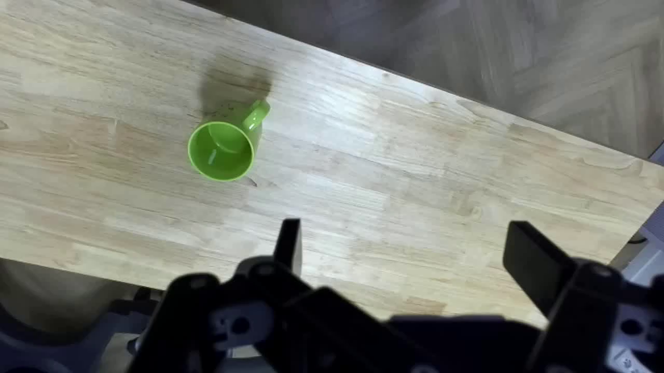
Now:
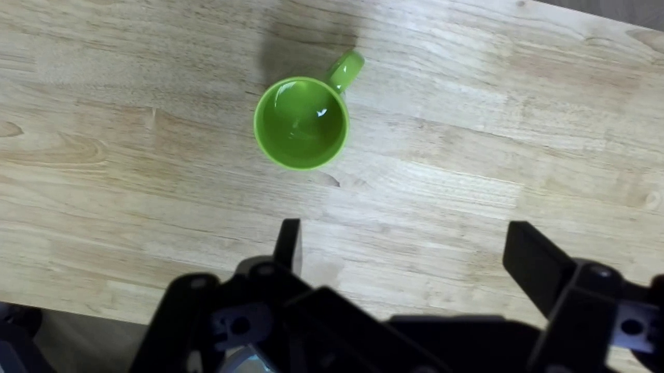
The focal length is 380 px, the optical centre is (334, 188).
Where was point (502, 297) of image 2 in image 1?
[375, 272]
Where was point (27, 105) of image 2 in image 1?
[13, 108]
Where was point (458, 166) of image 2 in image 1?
[343, 179]
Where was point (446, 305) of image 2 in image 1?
[335, 276]
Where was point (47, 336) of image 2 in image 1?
[1, 283]
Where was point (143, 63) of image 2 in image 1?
[108, 87]
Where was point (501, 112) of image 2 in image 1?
[373, 145]
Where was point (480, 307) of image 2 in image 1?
[359, 278]
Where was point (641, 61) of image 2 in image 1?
[466, 121]
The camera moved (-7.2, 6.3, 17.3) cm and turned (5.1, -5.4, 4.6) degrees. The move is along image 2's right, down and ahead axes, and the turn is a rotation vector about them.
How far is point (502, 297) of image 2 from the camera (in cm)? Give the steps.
Same point in image 1: (375, 272)
Lens distortion: small
Corrected for the turn = (375, 272) rotated by (-5.1, 5.4, -4.6) degrees = (421, 305)
Parallax in x = 421 − 502 = -81 px
Pixels from centre = 421 − 334 = 87 px
Depth = (focal length × move right − pixels from centre × move ahead) / parallax = (380 × (-7.2) − 87 × 17.3) / (-81) = (-2736 − 1505.1) / (-81) = -4241.1 / (-81) = 52.4 cm
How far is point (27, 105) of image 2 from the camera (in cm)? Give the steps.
Same point in image 1: (13, 108)
Lens distortion: small
Corrected for the turn = (13, 108) rotated by (-5.1, 5.4, -4.6) degrees = (70, 169)
Parallax in y = 169 − 105 = 64 px
Pixels from centre = 169 − 188 = -19 px
Depth = (focal length × move down − pixels from centre × move ahead) / parallax = (380 × 6.3 − (-19) × 17.3) / 64 = (2394 − (-328.7)) / 64 = 2722.7 / 64 = 42.5 cm
